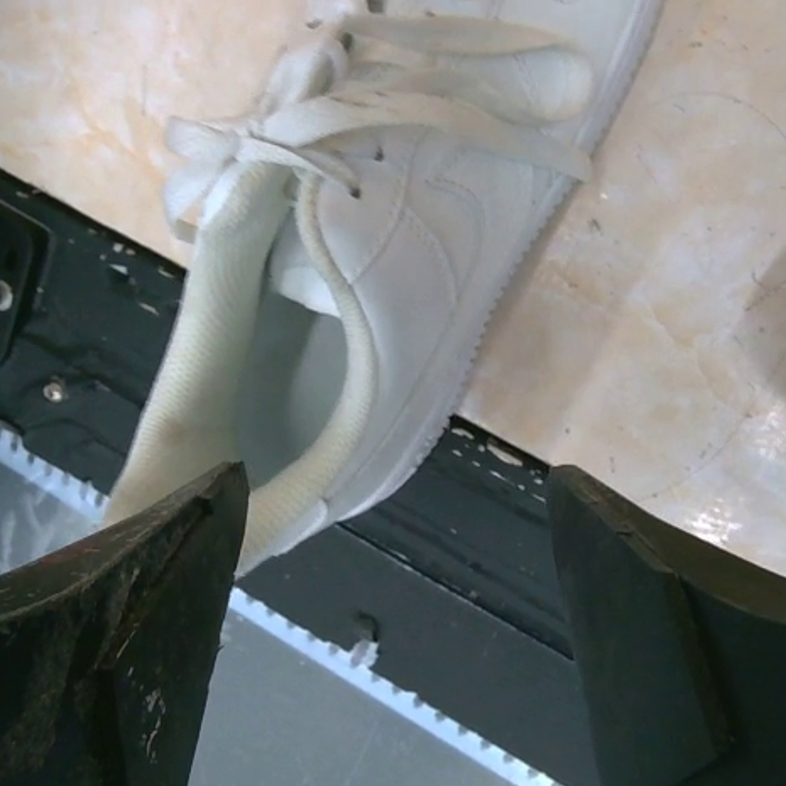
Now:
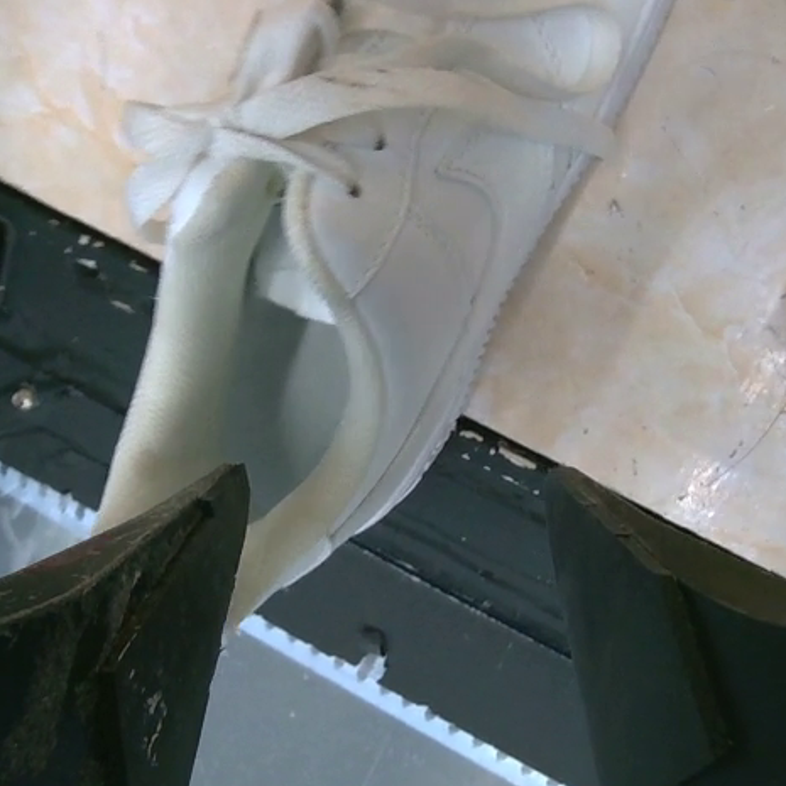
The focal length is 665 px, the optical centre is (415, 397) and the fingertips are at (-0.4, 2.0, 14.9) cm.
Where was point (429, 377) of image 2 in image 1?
[420, 366]
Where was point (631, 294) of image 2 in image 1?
[609, 306]
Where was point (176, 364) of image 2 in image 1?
[200, 343]
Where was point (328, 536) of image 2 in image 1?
[323, 501]
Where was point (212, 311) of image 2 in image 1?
[233, 299]
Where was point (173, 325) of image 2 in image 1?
[199, 306]
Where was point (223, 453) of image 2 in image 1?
[234, 437]
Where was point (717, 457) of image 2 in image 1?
[688, 457]
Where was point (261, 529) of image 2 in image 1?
[260, 499]
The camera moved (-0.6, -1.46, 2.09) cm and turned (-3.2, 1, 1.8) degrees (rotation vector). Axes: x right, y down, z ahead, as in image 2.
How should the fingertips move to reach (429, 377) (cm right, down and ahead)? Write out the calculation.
Match in image 1: (420, 366)
Lens distortion: small
Without the rotation = (420, 366) rotated by (3.2, -1, -1.8) degrees = (407, 329)
Shift in y = 329 - 377 = -48 px
Pixels from centre = 329 - 397 = -68 px
Depth = (focal length * move down - pixels from centre * move ahead) / shift = (665 * (-1.46) - (-68) * 2.09) / (-48) = (-970.9 - (-142.12)) / (-48) = -828.78 / (-48) = 17.3 cm
Right of the camera = (x - centre x) * depth / focal length = (429 - 415) * 17.3 / 665 = 0.4 cm
Down from the camera = (y - centre y) * depth / focal length = (377 - 397) * 17.3 / 665 = -0.5 cm
From the fingertips = (right, down, depth) - fingertips = (0.4, -0.5, 17.3) - (-0.4, 2.0, 14.9) = (0.8, -2.5, 2.4) cm
Between the fingers? no
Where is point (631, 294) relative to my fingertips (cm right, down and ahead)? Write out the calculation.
Match in image 1: (609, 306)
Lens distortion: small
Without the rotation = (609, 306) rotated by (3.2, -1, -1.8) degrees = (595, 262)
Shift in x = 595 - 631 = -36 px
Pixels from centre = 595 - 415 = 180 px
Depth = (focal length * move right - pixels from centre * move ahead) / shift = (665 * (-0.6) - 180 * 2.09) / (-36) = (-399 - 376.2) / (-36) = -775.2 / (-36) = 21.5 cm
Right of the camera = (x - centre x) * depth / focal length = (631 - 415) * 21.5 / 665 = 7.0 cm
Down from the camera = (y - centre y) * depth / focal length = (294 - 397) * 21.5 / 665 = -3.3 cm
From the fingertips = (right, down, depth) - fingertips = (7.0, -3.3, 21.5) - (-0.4, 2.0, 14.9) = (7.4, -5.3, 6.6) cm
Between the fingers? no
